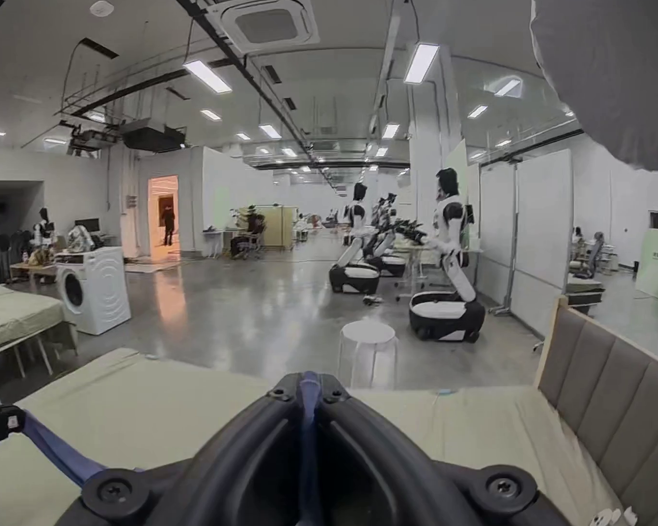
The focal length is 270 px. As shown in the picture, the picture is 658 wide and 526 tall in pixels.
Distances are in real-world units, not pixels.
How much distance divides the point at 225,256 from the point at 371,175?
15.934ft

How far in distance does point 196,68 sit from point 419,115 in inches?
182.50

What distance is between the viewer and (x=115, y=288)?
7.516 ft

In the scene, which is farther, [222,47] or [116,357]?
[222,47]

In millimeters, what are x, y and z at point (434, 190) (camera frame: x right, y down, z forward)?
(2322, -1563, 5602)

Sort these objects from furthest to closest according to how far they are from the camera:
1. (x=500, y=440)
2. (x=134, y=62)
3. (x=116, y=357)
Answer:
(x=134, y=62) → (x=116, y=357) → (x=500, y=440)

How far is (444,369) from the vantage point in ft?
6.238

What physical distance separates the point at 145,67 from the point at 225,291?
6060mm

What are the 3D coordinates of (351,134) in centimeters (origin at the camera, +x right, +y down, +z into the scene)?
(76.2, -407.7, 811.1)

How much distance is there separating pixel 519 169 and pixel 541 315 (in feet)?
5.325

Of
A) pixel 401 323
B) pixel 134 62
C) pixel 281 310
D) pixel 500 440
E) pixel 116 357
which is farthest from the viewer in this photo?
pixel 134 62

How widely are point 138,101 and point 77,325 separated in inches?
278.21

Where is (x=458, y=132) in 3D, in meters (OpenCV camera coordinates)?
(2.930, -2.884, 5.308)

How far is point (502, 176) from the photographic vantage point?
2988mm

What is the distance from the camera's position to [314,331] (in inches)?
105.97

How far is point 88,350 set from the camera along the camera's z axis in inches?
67.22

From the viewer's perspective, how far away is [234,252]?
7.071 metres

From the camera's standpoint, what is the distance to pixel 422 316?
233.8 centimetres

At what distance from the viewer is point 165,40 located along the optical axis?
12.687 ft

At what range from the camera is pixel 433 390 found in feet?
3.129

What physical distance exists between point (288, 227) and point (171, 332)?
18.237 ft

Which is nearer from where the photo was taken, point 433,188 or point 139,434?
point 139,434

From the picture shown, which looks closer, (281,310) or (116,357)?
(116,357)
